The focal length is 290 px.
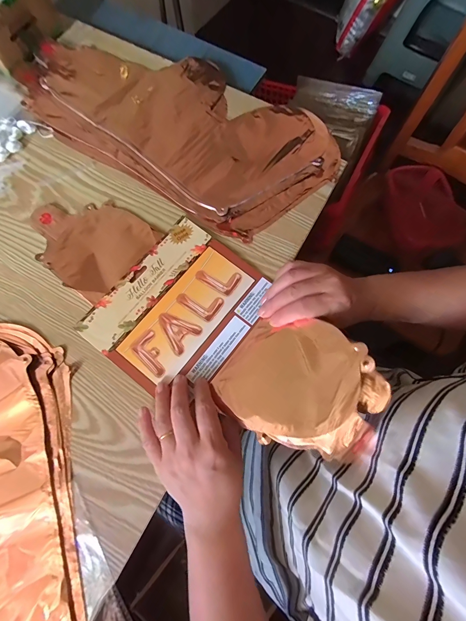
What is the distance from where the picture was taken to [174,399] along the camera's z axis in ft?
0.959

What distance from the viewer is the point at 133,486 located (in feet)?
0.992

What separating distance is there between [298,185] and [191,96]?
0.713 ft

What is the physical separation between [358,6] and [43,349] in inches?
81.80

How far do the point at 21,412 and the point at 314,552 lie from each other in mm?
312

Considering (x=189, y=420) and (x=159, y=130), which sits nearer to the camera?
(x=189, y=420)

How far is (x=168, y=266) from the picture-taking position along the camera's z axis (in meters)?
0.366

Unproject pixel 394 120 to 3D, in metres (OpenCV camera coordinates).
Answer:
(0.845, -0.996, 1.536)

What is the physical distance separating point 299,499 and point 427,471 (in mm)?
120

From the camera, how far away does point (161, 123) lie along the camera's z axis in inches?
16.75

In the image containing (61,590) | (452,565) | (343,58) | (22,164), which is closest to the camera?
(452,565)

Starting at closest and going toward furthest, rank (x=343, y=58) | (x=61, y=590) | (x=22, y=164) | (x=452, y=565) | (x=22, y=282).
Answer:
(x=452, y=565), (x=61, y=590), (x=22, y=282), (x=22, y=164), (x=343, y=58)

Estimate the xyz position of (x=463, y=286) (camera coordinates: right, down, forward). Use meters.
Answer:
(0.250, -0.026, 0.318)

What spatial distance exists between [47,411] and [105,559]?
0.517 feet

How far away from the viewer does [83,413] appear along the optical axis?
1.058 ft

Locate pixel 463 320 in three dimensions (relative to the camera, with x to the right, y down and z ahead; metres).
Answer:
(0.263, 0.011, 0.334)

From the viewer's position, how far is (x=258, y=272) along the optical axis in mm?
366

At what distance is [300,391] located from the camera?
27.9cm

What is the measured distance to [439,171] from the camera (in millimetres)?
748

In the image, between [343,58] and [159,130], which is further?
[343,58]

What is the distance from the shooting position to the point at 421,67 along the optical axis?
136.4 centimetres

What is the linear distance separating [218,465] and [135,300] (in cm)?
20.4
